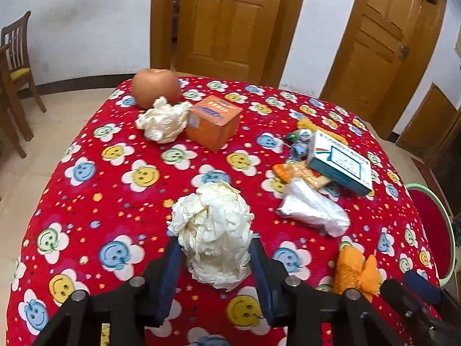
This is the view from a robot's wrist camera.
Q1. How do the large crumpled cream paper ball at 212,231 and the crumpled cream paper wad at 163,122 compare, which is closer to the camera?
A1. the large crumpled cream paper ball

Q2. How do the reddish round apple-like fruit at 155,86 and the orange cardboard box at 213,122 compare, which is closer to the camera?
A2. the orange cardboard box

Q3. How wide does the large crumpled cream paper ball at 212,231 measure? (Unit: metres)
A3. about 0.044 metres

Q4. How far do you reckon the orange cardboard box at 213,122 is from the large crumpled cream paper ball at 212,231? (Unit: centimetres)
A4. about 13.4 centimetres

